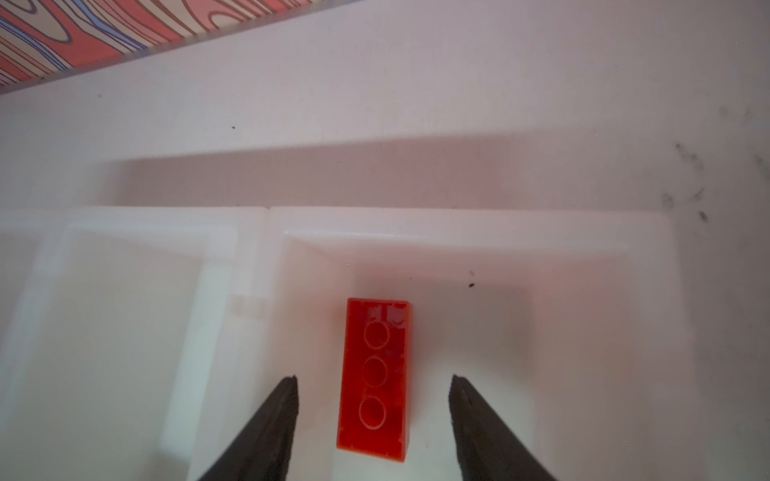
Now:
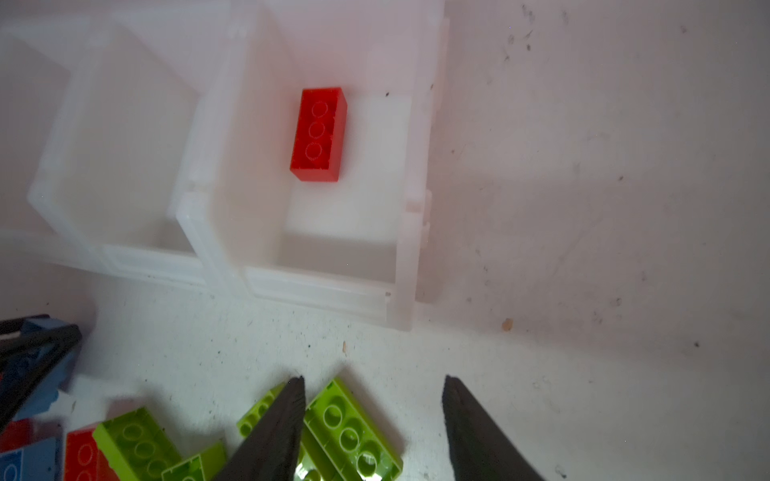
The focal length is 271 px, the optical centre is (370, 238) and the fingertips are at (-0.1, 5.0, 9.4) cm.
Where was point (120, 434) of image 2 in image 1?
out of view
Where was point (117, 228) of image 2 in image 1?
out of view
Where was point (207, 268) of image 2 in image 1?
out of view
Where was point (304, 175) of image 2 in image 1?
[360, 453]
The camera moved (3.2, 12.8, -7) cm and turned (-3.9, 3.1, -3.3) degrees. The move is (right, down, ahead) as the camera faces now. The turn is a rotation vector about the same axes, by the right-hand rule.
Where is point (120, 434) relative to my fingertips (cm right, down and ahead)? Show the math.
Match in image 1: out of view, so can't triangulate
Estimated depth: about 19.0 cm
Right of the camera: about -17.6 cm
Down from the camera: about 13.0 cm
Offset = (right, down, depth) - fingertips = (-17.6, 13.0, 19.0) - (-0.1, 5.0, 9.4) = (-17.5, 8.0, 9.6) cm
Is that point where the fingertips would close? no
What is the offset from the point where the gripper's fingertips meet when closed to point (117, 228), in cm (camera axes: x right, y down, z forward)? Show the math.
Match in image 1: out of view, so can't triangulate
Estimated depth: about 21.5 cm
Right of the camera = (x - centre x) * depth / focal length = (117 - 370) * 21.5 / 271 = -20.1 cm
Down from the camera = (y - centre y) * depth / focal length = (228 - 238) * 21.5 / 271 = -0.8 cm
Offset = (right, down, depth) - fingertips = (-20.1, -0.8, 21.5) - (-0.1, 5.0, 9.4) = (-20.0, -5.8, 12.1) cm
Is that point where the fingertips would close? no
